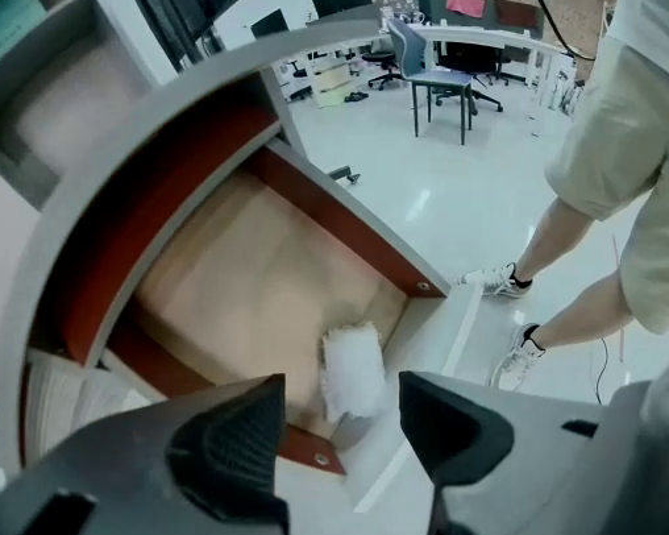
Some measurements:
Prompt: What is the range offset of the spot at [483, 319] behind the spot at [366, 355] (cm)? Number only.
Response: 42.6

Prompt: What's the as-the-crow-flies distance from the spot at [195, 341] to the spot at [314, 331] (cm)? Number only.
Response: 10.5

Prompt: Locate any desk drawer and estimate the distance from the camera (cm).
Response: [354, 236], 17.2 cm

